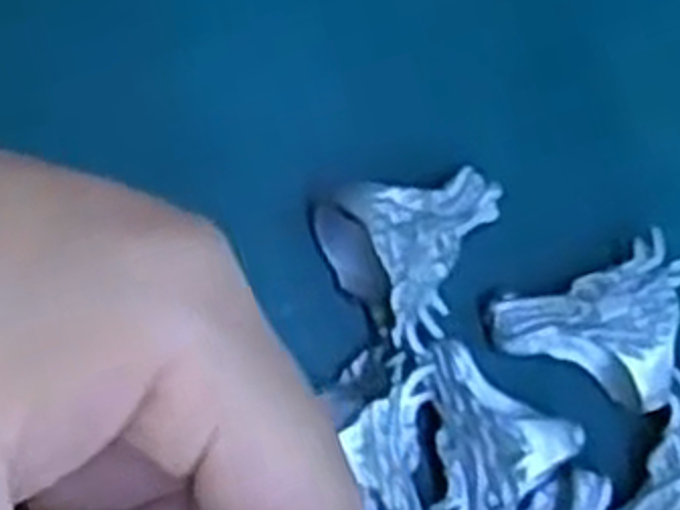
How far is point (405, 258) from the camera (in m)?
0.266
